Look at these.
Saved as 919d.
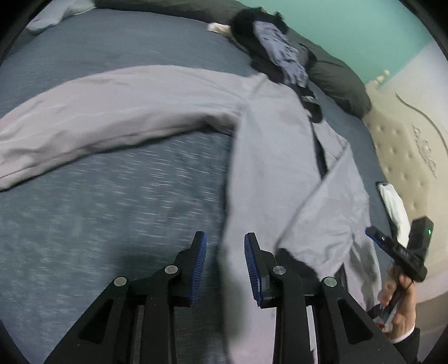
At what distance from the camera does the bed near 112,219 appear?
approx. 5.2 inches
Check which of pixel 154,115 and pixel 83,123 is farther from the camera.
pixel 154,115
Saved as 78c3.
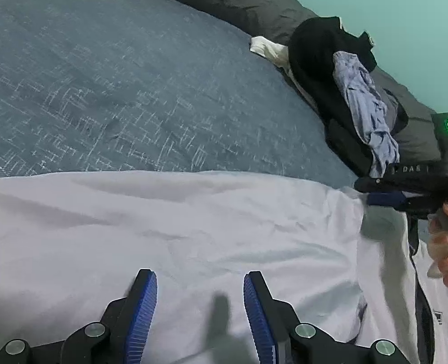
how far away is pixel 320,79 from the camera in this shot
approx. 21.7 inches
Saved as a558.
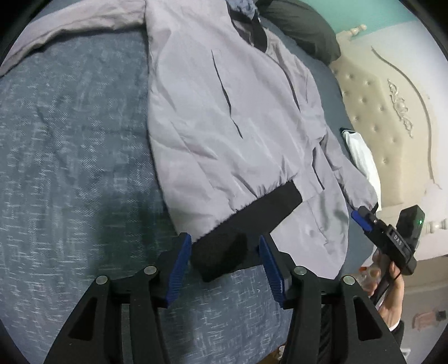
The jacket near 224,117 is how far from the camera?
approx. 7.4 inches
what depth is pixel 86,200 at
approx. 4.0 inches
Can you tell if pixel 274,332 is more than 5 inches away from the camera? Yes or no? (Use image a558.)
yes
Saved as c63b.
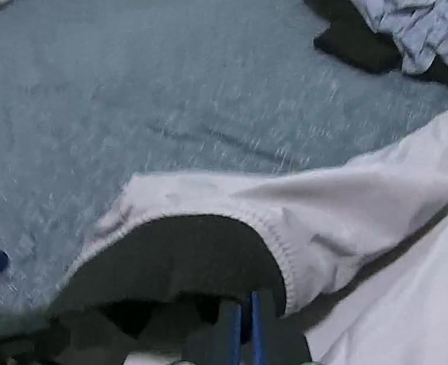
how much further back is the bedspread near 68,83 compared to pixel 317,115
approx. 3.3 inches
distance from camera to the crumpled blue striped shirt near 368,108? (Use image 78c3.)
approx. 21.1 inches
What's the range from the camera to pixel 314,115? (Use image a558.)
approx. 14.1 inches
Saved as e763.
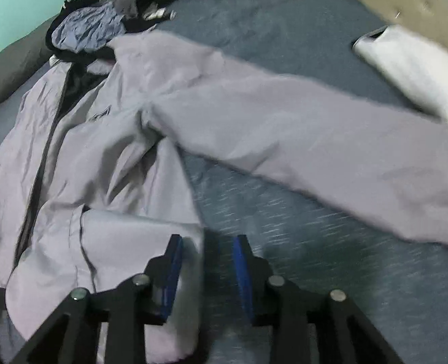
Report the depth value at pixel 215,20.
approx. 15.9 inches
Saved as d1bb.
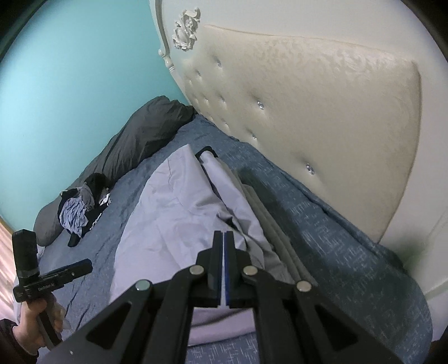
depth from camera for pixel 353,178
approx. 6.1 inches
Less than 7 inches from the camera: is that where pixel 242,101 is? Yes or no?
no
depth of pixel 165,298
approx. 2.3 inches
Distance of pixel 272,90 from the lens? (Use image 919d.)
approx. 13.4 inches
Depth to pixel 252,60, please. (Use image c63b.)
approx. 19.8 inches
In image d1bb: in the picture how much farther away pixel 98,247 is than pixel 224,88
approx. 6.7 inches
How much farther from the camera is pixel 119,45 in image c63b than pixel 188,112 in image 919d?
15.2 inches
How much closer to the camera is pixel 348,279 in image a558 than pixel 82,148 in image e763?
6.7 inches
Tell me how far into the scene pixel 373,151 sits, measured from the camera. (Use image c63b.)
approx. 14.6 inches
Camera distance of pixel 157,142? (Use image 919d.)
approx. 7.3 inches
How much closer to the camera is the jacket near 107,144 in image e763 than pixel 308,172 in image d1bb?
1.5 inches
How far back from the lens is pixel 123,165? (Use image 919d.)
approx. 6.1 inches
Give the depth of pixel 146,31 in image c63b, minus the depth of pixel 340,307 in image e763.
21.3 inches
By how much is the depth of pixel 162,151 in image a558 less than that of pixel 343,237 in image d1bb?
1.3 inches
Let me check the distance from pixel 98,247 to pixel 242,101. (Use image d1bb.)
approx. 27.3 inches
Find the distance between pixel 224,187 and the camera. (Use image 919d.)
approx. 8.1 inches
